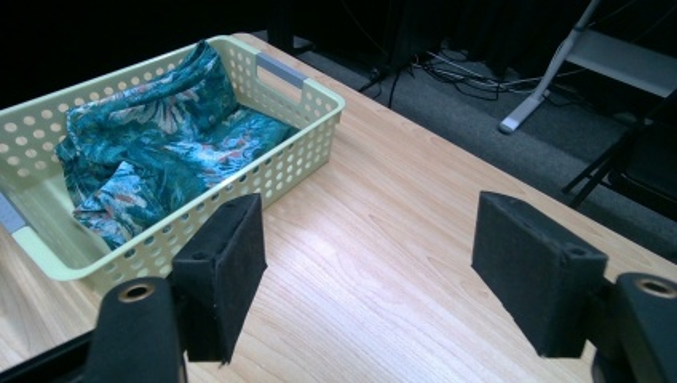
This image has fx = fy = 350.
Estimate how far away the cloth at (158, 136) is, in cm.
38.3
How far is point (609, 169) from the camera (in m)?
0.90
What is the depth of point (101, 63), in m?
1.22
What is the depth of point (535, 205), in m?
0.42
